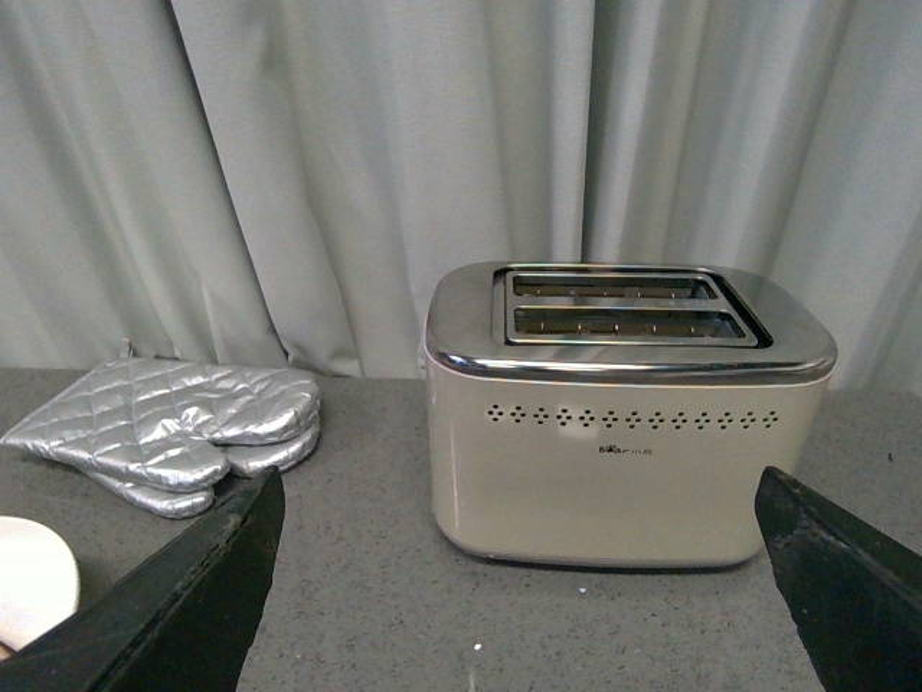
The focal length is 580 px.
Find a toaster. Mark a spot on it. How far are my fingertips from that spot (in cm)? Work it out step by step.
Where the fingertips would meet: at (506, 481), depth ≈ 10.0 cm
Toaster: at (612, 404), depth ≈ 32.9 cm
Ahead = object depth - fingertip depth = 32.9 - 10.0 = 22.9 cm
Right of the fingertips ≈ 7.9 cm
Down from the fingertips ≈ 0.7 cm
Straight-line distance = √(ahead² + right² + down²) = √(22.9² + 7.9² + 0.7²) = 24.2 cm
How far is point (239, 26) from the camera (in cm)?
45.4
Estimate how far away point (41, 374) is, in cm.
65.2
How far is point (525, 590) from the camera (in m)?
0.40
